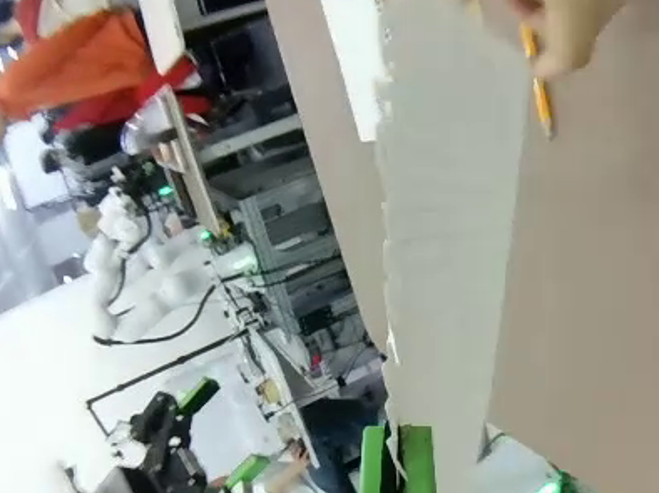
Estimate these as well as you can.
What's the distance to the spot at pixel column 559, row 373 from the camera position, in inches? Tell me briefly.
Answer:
Measured from the camera, the spot at pixel column 559, row 373 is 20.2 inches away.
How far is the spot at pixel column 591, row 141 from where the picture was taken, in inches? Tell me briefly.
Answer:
Measured from the camera, the spot at pixel column 591, row 141 is 14.8 inches away.
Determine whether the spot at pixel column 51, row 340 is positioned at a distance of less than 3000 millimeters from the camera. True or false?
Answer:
false
